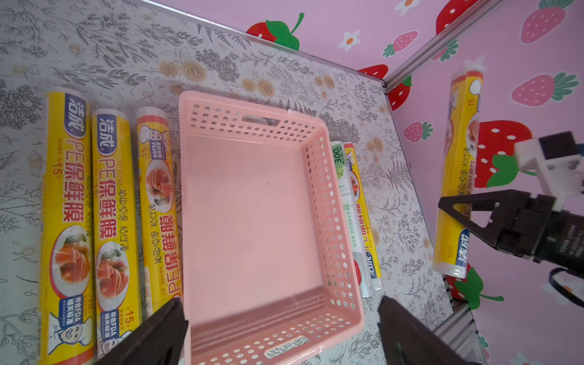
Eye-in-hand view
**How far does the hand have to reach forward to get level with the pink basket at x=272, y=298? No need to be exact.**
158 millimeters.

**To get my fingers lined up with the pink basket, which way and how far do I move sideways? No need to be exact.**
Left 20 millimeters.

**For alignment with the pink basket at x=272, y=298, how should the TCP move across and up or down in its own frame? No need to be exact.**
Left 20 millimeters, then down 210 millimeters.

